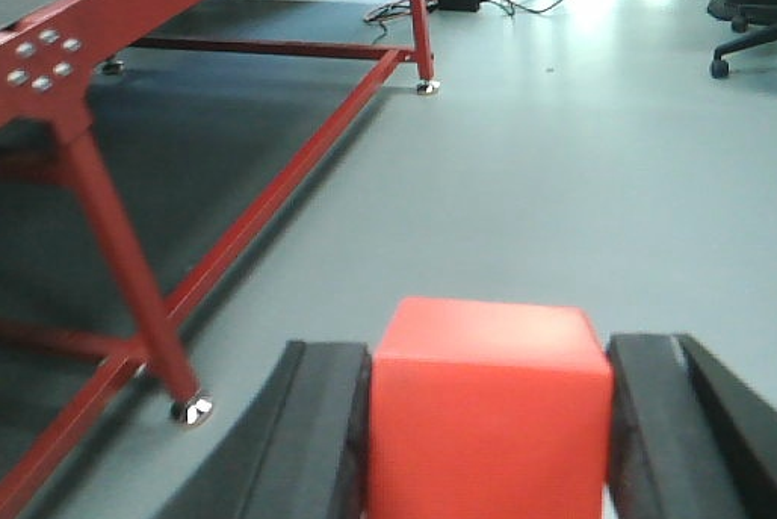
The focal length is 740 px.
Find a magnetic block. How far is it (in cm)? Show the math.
Position in the image: (490, 419)
Endpoints: (370, 433), (607, 444)
Size in pixels = √((607 − 370)² + (444 − 433)²) = 237 px
True size ≈ 3.2 cm
Depth = focal length × true size / size in pixels = 740 × 3.2 / 237 = 10.0 cm
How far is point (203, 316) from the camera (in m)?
1.594
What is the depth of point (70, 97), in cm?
102.1
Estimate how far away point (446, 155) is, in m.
2.064
